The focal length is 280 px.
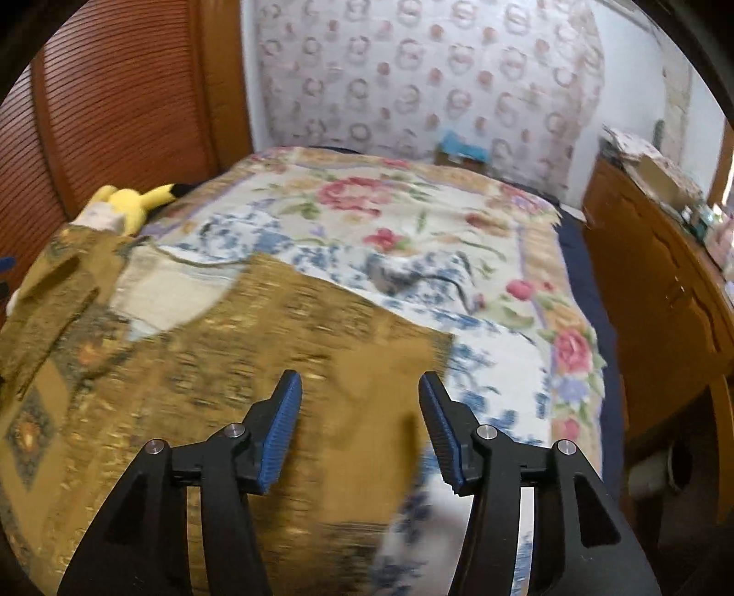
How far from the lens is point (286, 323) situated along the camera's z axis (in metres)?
0.184

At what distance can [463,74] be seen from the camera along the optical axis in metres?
1.168

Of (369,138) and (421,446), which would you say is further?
(369,138)

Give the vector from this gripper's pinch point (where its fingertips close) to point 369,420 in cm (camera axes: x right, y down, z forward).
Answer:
(0.5, 2.6, 1.2)

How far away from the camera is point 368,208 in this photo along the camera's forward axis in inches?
32.72

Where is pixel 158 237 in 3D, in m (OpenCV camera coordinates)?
(-0.581, -0.190, 0.653)

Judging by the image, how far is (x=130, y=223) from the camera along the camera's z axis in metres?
0.592

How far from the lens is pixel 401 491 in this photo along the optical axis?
0.364ft

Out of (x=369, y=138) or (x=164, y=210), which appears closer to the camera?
(x=164, y=210)

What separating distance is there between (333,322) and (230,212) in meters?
0.581

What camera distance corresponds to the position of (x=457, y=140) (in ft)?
4.785

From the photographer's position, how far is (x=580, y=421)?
0.366 m

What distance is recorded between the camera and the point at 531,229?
0.793 m

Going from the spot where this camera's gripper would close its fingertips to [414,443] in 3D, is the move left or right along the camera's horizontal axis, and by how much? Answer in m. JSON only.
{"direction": "right", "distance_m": 0.027}

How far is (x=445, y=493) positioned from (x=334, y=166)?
46.29 inches

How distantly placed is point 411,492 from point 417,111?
6.134 feet

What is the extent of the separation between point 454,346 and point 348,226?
63.3 cm

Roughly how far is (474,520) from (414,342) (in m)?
0.129

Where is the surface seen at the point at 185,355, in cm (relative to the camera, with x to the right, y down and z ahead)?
(-12.0, 3.6, 16.6)

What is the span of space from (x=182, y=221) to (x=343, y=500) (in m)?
0.871

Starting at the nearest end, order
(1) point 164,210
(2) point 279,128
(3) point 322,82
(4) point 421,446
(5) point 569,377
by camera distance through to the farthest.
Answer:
(4) point 421,446
(5) point 569,377
(1) point 164,210
(3) point 322,82
(2) point 279,128

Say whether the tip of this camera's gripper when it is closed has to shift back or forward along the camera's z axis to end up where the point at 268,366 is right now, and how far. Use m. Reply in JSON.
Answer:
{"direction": "forward", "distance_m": 0.034}

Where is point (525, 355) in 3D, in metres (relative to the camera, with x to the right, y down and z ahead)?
(0.116, 0.036, 0.170)

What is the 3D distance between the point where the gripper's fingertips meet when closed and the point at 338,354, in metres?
0.043

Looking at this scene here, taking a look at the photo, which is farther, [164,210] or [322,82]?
[322,82]

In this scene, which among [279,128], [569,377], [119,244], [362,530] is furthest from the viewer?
[279,128]

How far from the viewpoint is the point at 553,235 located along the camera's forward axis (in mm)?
782
